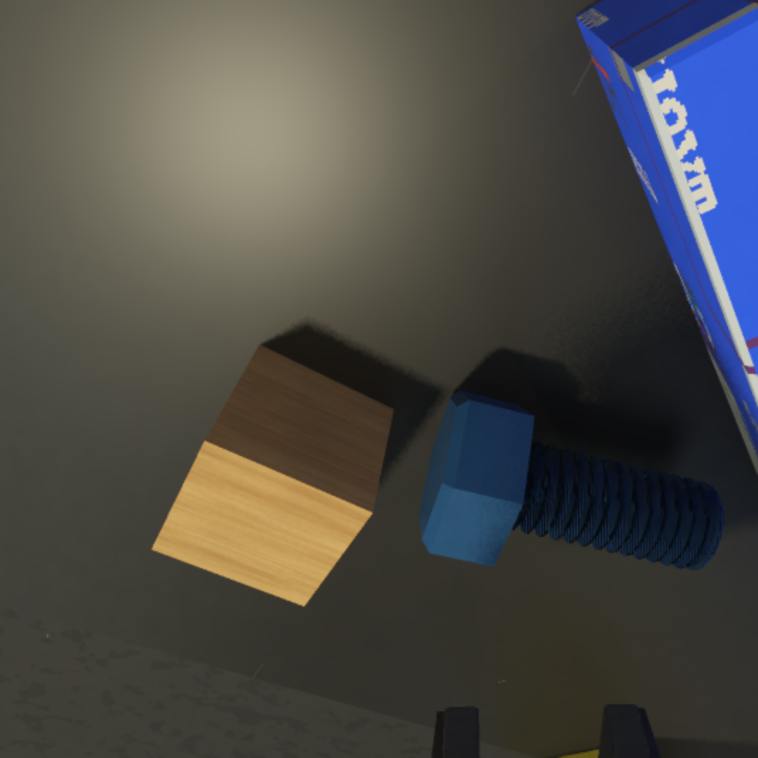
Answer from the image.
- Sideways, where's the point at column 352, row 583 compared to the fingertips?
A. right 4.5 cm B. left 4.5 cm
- B
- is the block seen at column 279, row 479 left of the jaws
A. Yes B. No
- A
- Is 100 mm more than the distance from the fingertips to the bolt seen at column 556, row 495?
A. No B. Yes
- B
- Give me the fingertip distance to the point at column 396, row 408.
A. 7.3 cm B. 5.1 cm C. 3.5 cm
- A
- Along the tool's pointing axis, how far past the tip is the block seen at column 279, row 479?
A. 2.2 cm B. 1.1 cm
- A
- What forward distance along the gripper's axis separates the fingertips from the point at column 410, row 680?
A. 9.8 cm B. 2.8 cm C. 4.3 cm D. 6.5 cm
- D
